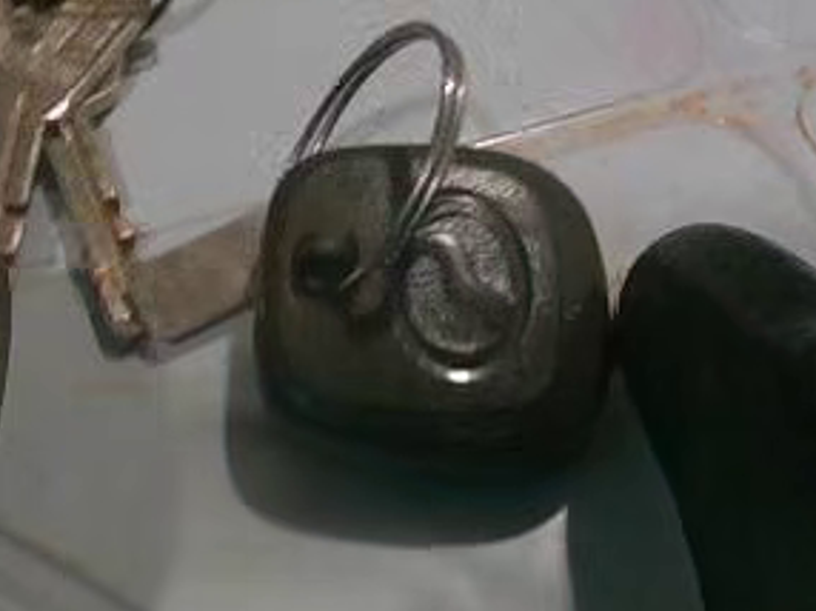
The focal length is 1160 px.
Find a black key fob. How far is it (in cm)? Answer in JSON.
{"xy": [449, 352], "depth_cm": 9.4}
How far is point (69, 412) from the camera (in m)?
0.110
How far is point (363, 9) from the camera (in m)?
0.142
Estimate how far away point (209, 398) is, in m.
0.110
